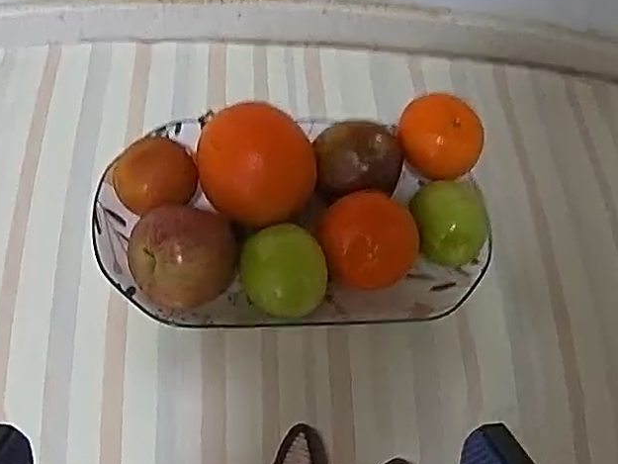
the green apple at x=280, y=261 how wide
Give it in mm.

Around 52 millimetres, I'd say.

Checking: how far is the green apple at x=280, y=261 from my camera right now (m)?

It's roughly 0.356 metres from the lens.

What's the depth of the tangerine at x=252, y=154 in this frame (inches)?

Its depth is about 14.4 inches.

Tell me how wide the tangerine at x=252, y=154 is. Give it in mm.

Probably around 74 millimetres.

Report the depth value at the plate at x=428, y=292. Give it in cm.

Around 40.1 centimetres.

